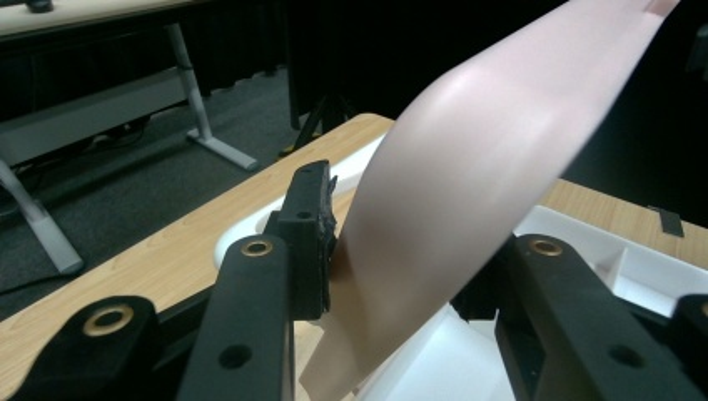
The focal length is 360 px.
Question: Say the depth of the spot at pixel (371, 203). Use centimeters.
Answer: 7.9 cm

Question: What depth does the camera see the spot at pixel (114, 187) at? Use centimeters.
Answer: 156.6 cm

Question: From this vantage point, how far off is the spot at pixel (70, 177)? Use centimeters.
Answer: 162.2 cm

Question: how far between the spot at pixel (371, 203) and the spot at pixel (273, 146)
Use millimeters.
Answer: 1812 mm

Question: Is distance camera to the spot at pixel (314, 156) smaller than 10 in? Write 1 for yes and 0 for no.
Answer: 0

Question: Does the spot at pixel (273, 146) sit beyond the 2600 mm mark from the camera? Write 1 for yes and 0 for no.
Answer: 0

